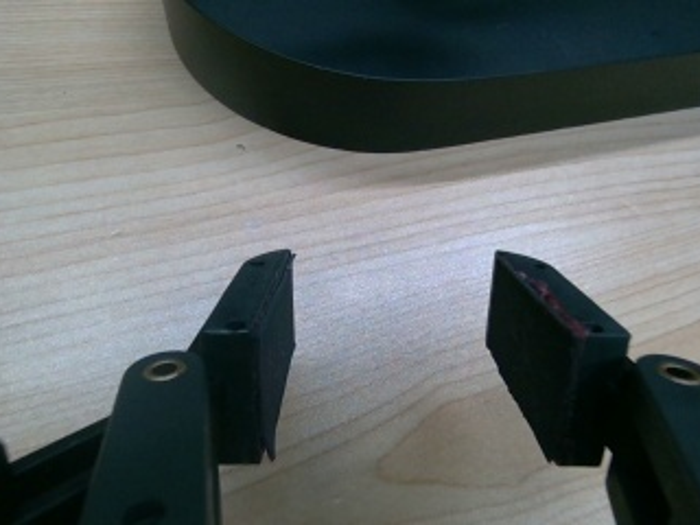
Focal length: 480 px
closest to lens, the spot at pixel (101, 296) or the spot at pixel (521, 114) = spot at pixel (101, 296)
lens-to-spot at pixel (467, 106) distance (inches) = 5.7
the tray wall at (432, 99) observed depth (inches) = 5.5
